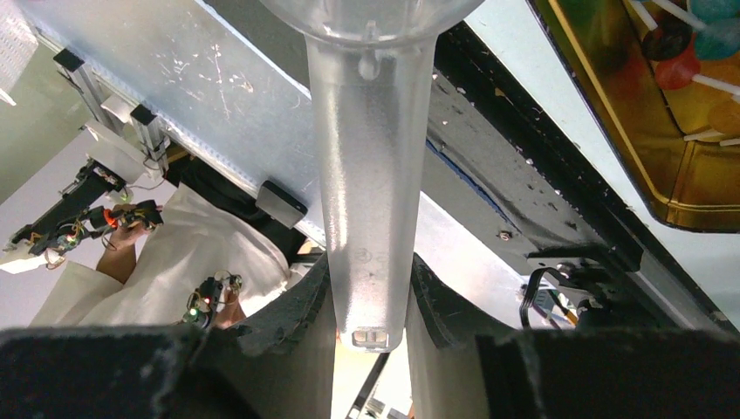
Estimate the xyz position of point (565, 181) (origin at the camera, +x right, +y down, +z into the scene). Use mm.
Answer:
(132, -20, 257)

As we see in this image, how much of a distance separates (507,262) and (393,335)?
28.0cm

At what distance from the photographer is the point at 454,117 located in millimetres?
250

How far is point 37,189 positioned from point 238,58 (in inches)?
72.35

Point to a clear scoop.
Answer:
(371, 175)

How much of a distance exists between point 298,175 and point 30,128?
6.219 ft

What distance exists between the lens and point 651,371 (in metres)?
0.032

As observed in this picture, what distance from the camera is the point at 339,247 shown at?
10.6 cm

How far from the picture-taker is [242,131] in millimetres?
464

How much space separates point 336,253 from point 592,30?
133mm

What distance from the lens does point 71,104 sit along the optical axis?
182.3cm

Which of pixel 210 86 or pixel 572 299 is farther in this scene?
pixel 210 86

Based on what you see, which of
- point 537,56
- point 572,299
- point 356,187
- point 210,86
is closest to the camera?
point 356,187

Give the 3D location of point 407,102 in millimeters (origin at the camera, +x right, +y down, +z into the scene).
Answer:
(7, -22, 76)

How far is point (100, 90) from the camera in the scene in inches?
25.26

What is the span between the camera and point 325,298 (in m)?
0.098

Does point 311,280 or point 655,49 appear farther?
point 655,49

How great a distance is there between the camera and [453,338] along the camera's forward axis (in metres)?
0.066
